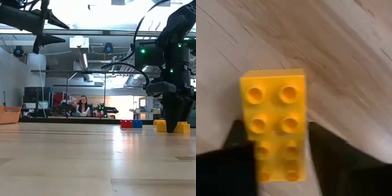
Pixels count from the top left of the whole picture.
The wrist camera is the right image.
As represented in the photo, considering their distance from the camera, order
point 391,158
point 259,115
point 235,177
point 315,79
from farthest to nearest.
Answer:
1. point 391,158
2. point 315,79
3. point 259,115
4. point 235,177

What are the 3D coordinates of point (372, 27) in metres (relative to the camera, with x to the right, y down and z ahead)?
(0.042, -0.038, 0.099)

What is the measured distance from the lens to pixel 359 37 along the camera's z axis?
0.329 ft

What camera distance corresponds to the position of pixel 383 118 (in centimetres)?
11.7

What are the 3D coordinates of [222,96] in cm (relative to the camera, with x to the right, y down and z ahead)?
(-4.5, -0.1, 10.8)

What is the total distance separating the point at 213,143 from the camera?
119 mm

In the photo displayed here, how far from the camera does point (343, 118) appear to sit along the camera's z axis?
116 mm

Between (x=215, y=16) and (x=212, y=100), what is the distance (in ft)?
0.163

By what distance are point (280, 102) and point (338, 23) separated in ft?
0.178

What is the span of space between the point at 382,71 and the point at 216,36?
98 mm

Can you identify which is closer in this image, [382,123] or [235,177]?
[235,177]

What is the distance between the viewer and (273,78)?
8.1 centimetres

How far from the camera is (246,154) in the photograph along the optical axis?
0.210 feet

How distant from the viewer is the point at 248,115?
8.5cm

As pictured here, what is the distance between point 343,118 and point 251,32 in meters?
0.077

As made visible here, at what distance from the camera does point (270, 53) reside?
10.1 centimetres

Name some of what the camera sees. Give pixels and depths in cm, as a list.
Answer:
- yellow eight-stud brick (274,117): 8.6 cm

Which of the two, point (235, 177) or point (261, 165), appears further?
point (261, 165)
